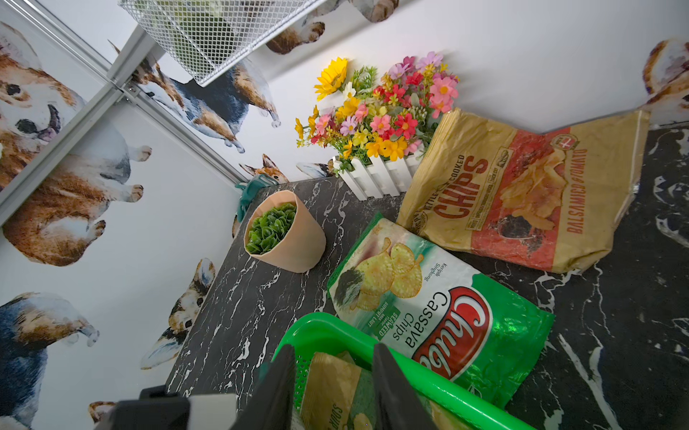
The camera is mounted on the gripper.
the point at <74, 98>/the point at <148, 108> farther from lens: point at <148, 108>
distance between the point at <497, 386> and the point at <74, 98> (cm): 90.1
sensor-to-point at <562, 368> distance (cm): 25.6
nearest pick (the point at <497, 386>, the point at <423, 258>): point at <497, 386>
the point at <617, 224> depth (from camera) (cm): 27.5
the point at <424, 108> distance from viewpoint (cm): 33.7
